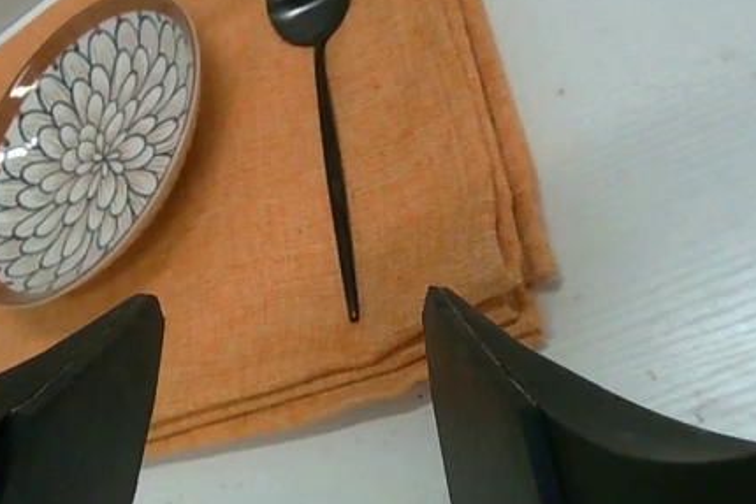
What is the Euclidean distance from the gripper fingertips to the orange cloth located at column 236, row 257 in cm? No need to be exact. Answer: 19
